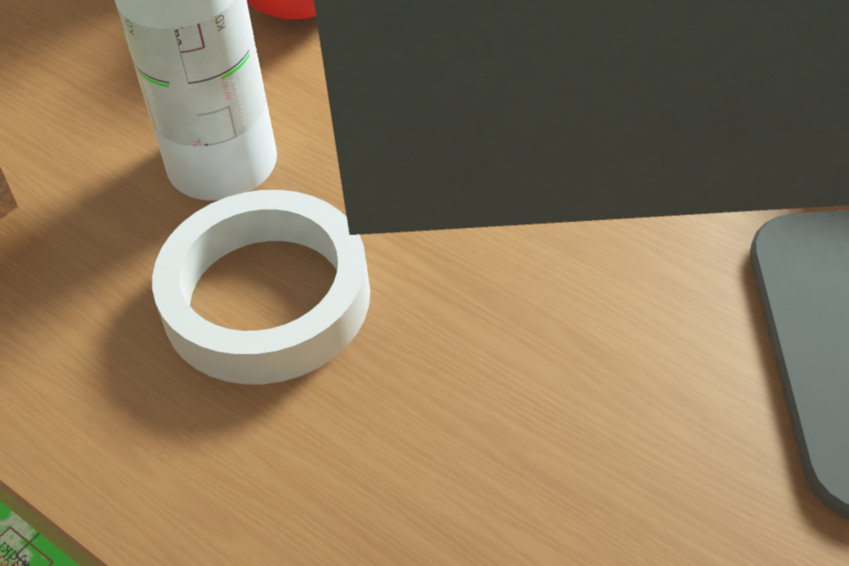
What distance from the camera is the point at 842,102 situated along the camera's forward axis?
1.496 feet

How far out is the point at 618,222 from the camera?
2.125 ft

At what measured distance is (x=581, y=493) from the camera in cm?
55.0

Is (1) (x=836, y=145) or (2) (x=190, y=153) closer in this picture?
(1) (x=836, y=145)

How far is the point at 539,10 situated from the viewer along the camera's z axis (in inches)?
16.54

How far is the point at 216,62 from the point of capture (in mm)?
606

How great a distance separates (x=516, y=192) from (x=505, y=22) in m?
0.082

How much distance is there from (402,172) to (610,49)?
0.091 metres

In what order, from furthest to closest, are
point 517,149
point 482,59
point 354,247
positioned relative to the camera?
point 354,247, point 517,149, point 482,59

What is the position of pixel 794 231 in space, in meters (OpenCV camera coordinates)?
(0.181, -0.025, 0.624)

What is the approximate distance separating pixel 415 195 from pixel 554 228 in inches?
6.89

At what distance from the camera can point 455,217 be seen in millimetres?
497

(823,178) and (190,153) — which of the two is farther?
(190,153)

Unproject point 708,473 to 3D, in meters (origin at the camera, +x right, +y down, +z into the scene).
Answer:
(0.123, 0.082, 0.553)

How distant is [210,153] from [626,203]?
24.3 centimetres

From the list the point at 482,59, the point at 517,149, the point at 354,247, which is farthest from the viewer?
the point at 354,247

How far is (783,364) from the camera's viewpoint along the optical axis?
1.889 ft

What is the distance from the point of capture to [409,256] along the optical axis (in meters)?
0.641

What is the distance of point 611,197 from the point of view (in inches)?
19.33

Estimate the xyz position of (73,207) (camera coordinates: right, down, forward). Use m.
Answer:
(-0.185, -0.040, 0.676)

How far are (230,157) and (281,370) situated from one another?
0.412ft

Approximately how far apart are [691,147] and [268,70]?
0.333 m

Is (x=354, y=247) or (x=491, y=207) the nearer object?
(x=491, y=207)
